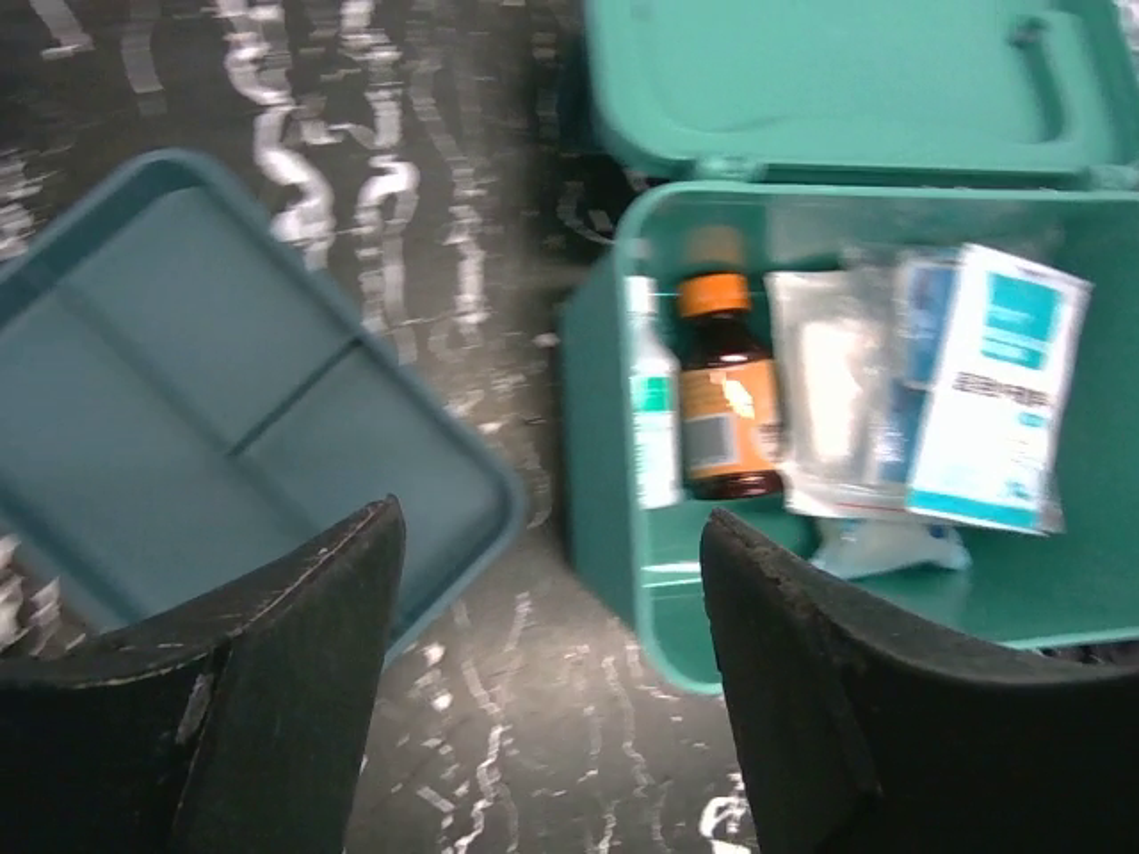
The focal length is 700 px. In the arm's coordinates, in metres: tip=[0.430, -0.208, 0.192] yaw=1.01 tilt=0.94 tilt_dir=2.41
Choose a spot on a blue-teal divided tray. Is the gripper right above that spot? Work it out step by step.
Blue-teal divided tray: pixel (203, 408)
Where the gripper would land: (471, 490)
Offset right in the image ≈ -0.116 m
Offset up in the image ≈ 0.036 m
Image right, in the arm's axes = (cos(yaw), sin(yaw)) = (cos(1.01), sin(1.01)) = (0.532, 0.847)
Image up, in the arm's axes = (-sin(yaw), cos(yaw)) = (-0.847, 0.532)
Move = offset right · image right + offset up · image up = -0.116 · (0.532, 0.847) + 0.036 · (-0.847, 0.532) = (-0.092, -0.079) m
Goal = tip + move = (0.430, -0.208) + (-0.092, -0.079) = (0.338, -0.287) m
Length of the move = √((-0.092)² + (-0.079)²) = 0.121 m
Lined up (within 0.02 m)? 0.121 ≥ 0.02, so no
